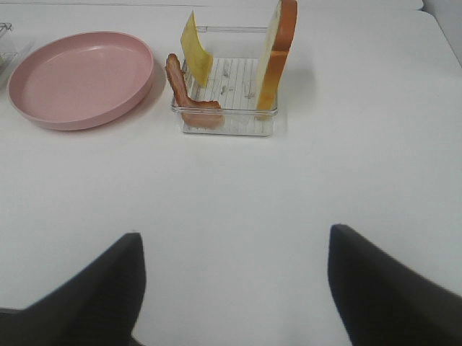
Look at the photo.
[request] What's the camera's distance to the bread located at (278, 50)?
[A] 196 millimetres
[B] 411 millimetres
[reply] [B]
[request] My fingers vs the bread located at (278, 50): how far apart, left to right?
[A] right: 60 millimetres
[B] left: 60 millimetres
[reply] [A]
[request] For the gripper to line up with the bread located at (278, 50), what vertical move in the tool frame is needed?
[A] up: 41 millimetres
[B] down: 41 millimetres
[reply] [A]
